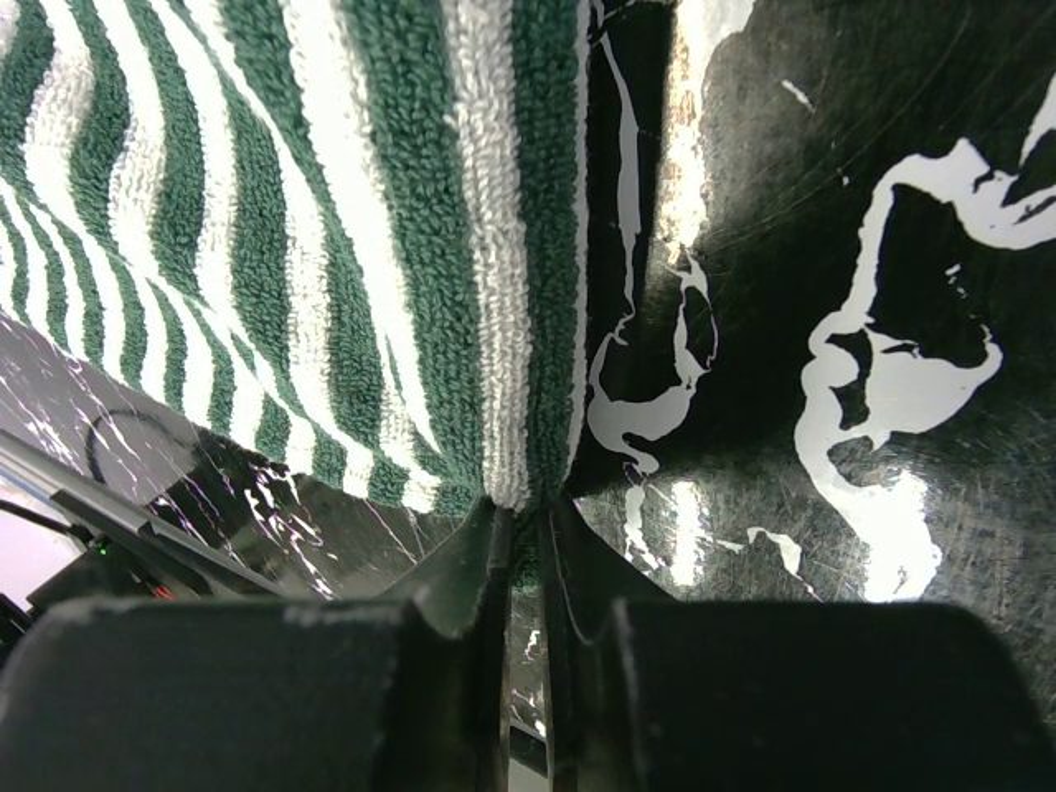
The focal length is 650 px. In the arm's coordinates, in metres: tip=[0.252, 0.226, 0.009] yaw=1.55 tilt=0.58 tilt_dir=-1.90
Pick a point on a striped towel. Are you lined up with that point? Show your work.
Striped towel: pixel (299, 215)
Going straight down, the gripper lands at: (535, 477)
Offset right in the picture ~ -0.044 m
Offset up in the picture ~ 0.059 m
Picture right, in the arm's axes = (cos(yaw), sin(yaw)) = (cos(1.55), sin(1.55)) = (0.021, 1.000)
Picture up, in the arm's axes = (-sin(yaw), cos(yaw)) = (-1.000, 0.021)
Move = offset right * picture right + offset up * picture up = -0.044 * (0.021, 1.000) + 0.059 * (-1.000, 0.021) = (-0.060, -0.043) m
New position = tip + move = (0.252, 0.226) + (-0.060, -0.043) = (0.192, 0.183) m
Length of the move = sqrt((-0.060)**2 + (-0.043)**2) = 0.074 m
Lined up (within 0.02 m)? 0.074 >= 0.02, so no
